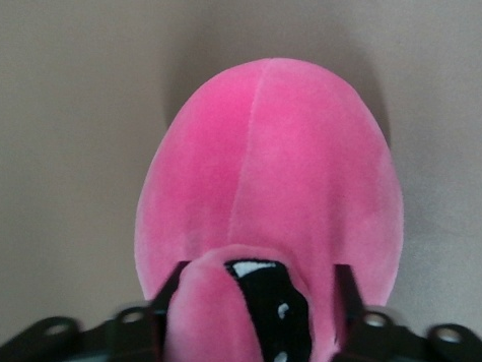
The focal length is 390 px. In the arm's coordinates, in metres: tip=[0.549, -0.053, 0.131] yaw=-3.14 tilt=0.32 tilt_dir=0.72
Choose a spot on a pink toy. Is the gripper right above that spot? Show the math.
Pink toy: pixel (272, 187)
Spot straight below the gripper: (311, 197)
Gap right in the image ≈ 0.006 m (as if seen from straight overhead; perspective puts the point's pixel left of the landing spot)
Gap up in the image ≈ 0.051 m
Image right, in the arm's axes = (cos(yaw), sin(yaw)) = (cos(-3.14), sin(-3.14)) = (-1.000, -0.002)
Image up, in the arm's axes = (-sin(yaw), cos(yaw)) = (0.002, -1.000)
Move = gap right · image right + gap up · image up = 0.006 · (-1.000, -0.002) + 0.051 · (0.002, -1.000) = (-0.006, -0.051) m
New position = tip + move = (0.549, -0.053) + (-0.006, -0.051) = (0.543, -0.104) m
Distance to move = √((-0.006)² + (-0.051)²) = 0.051 m
Lined up (within 0.02 m)? 0.051 ≥ 0.02, so no
